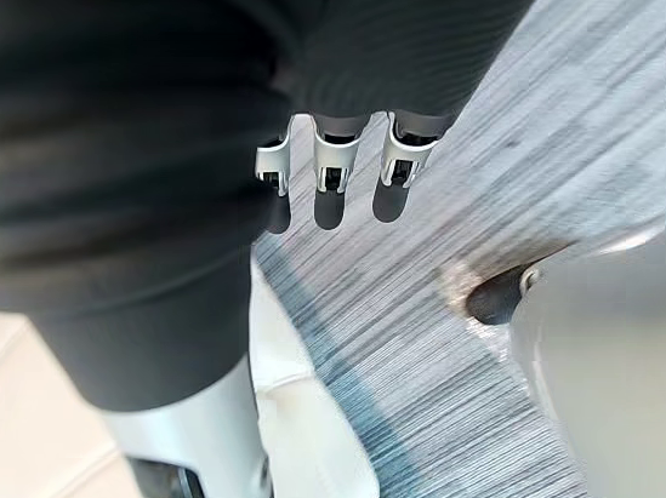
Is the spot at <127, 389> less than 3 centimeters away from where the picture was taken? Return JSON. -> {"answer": false}
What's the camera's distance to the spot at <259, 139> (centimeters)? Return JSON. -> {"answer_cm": 6.3}
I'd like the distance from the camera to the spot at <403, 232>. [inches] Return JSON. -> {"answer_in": 24.3}
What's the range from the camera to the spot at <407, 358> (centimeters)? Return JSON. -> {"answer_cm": 60.5}
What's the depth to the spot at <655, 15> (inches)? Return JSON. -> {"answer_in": 20.9}
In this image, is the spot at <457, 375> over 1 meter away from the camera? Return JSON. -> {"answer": false}
